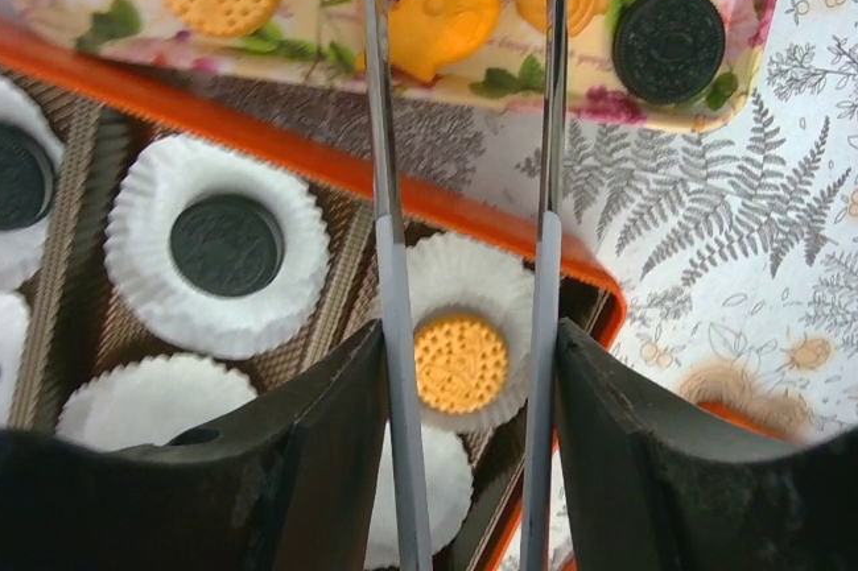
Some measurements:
(1) Compared to 30 millimeters, is the dark cookie at pixel (223,240) wider?
Solution: yes
(2) How far is the orange compartmented box at pixel (87,336) from where the picture was taken, in millimetres? Tell me briefly.
Solution: Maybe 251 millimeters.
